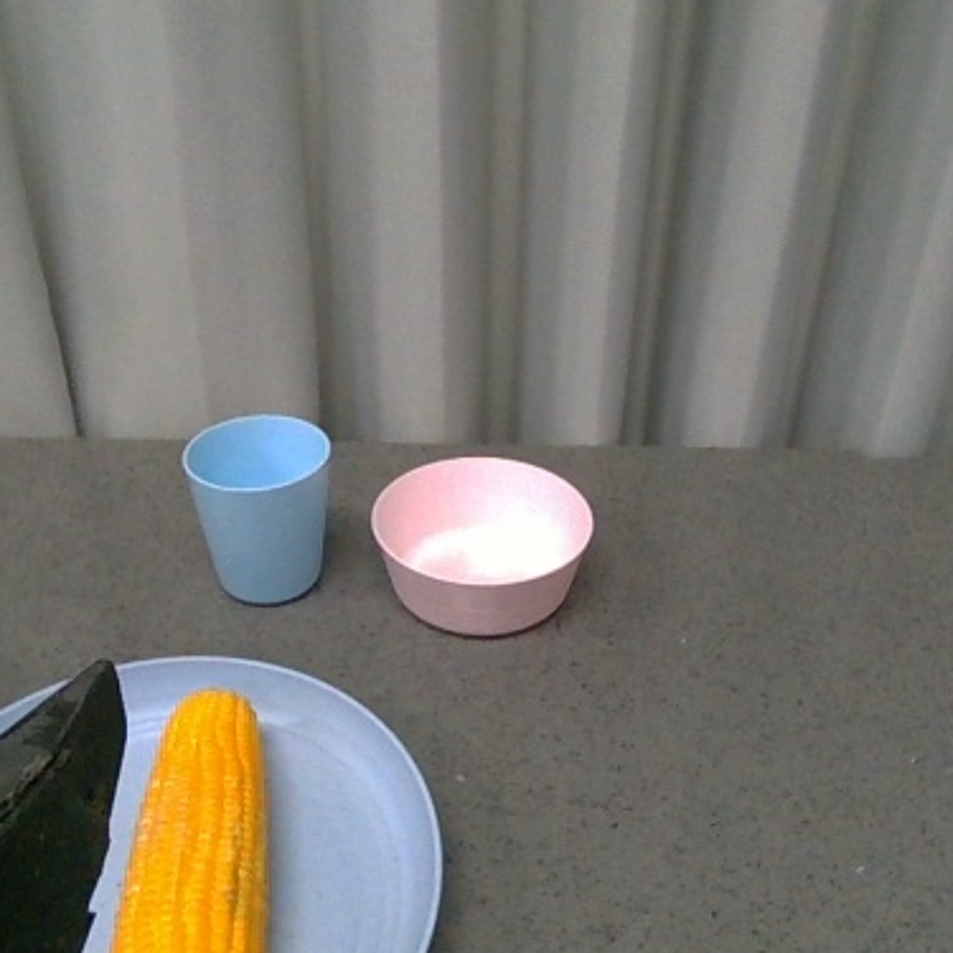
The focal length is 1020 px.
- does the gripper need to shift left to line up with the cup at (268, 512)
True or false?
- True
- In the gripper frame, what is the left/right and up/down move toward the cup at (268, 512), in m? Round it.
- The sideways and vertical offset from the gripper's axis to the cup at (268, 512) is 0.09 meters to the left and 0.21 meters down.
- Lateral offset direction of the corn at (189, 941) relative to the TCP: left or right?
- I'm going with left.
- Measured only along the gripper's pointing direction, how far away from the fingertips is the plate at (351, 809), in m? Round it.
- 0.22 meters along the approach axis.
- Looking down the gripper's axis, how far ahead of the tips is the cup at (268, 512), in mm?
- Still 355 millimeters.
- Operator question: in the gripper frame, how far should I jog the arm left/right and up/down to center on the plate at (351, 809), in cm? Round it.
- Move 4 centimeters to the left and 27 centimeters down.
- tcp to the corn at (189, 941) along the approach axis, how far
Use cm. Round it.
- Around 13 centimeters to go.
